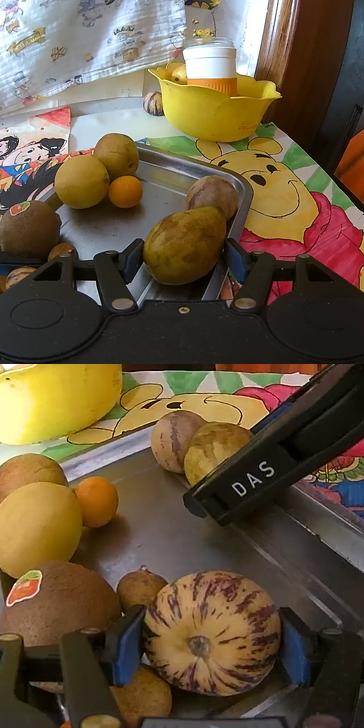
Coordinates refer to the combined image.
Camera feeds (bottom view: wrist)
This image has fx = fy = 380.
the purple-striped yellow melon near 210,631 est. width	5 cm
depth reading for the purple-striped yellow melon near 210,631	12 cm
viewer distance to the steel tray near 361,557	19 cm
